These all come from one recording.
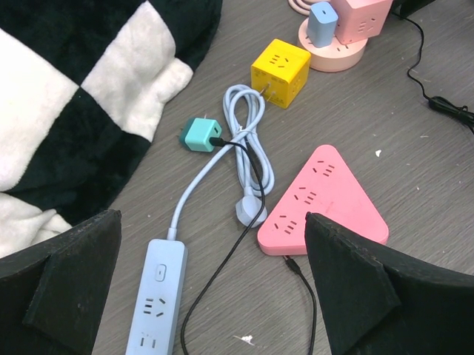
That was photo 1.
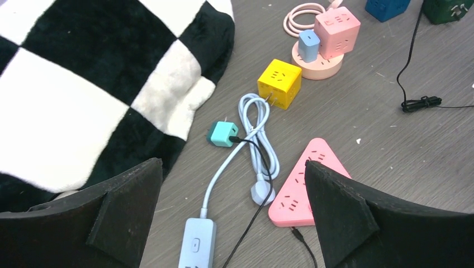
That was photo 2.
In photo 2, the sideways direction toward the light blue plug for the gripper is right.
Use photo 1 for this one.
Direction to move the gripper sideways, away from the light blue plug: left.
